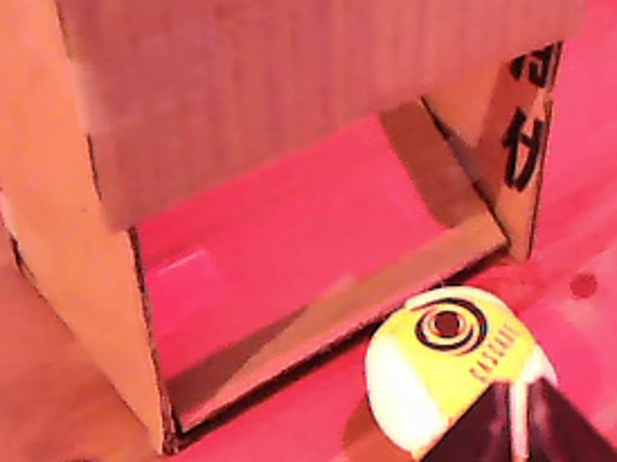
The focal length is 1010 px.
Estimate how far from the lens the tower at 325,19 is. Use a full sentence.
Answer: In this image, the depth of the tower at 325,19 is roughly 9.8 inches.
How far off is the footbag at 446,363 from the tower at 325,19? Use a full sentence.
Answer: The segment joining the tower at 325,19 and the footbag at 446,363 has a length of 4.0 inches.
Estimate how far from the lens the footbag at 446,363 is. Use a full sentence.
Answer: Seen from the camera, the footbag at 446,363 lies at a depth of 11.2 inches.
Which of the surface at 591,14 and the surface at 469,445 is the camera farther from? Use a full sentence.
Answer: As for the surface at 591,14 and the surface at 469,445, the farther away is the surface at 591,14.
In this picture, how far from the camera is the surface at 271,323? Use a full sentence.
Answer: Looking through the camera, the surface at 271,323 is about 13.4 inches away.
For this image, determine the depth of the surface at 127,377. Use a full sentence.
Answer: Relative to the camera, the surface at 127,377 sits at a depth of 12.8 inches.
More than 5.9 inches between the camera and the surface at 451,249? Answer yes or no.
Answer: Yes
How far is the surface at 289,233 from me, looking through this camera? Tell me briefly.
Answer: The surface at 289,233 is at a depth of 14.0 inches.
